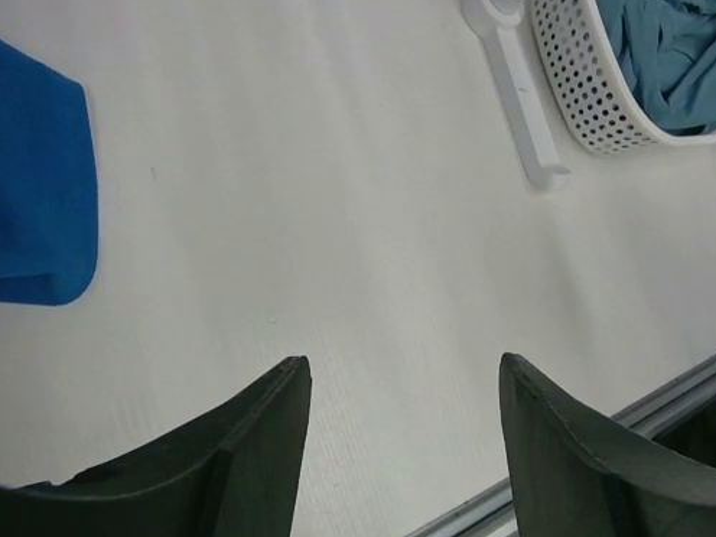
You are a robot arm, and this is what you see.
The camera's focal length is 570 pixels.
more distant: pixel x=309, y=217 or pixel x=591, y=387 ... Pixel x=591, y=387.
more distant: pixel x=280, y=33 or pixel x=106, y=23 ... Pixel x=280, y=33.
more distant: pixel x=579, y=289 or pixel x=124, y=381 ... Pixel x=579, y=289.
